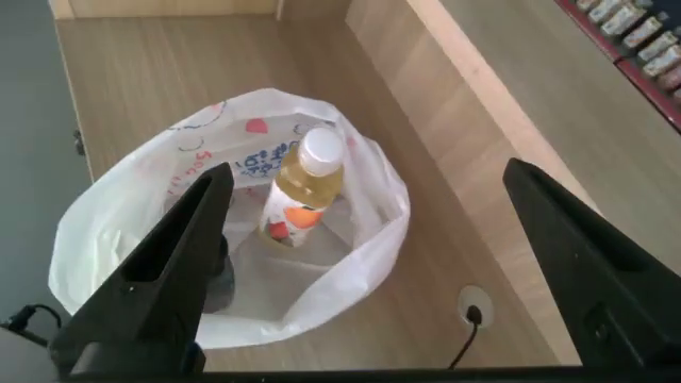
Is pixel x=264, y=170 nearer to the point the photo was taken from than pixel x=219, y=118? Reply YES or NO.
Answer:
NO
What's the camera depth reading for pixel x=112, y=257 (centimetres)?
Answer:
31.5 cm
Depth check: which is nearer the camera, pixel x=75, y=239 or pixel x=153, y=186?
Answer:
Pixel x=75, y=239
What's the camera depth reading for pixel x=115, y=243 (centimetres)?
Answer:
32.1 cm
